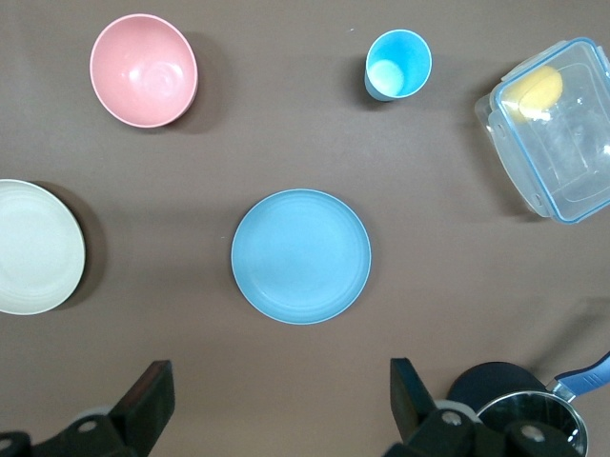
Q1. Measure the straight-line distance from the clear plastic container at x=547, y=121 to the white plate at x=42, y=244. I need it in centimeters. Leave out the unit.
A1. 71.2

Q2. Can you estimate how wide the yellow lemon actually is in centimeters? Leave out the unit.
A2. 7.5

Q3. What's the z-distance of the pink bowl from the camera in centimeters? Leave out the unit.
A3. 49.8

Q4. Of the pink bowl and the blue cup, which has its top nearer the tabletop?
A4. pink bowl

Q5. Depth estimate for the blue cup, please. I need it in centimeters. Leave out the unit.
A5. 50.0

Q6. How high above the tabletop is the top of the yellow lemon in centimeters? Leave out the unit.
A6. 7.0

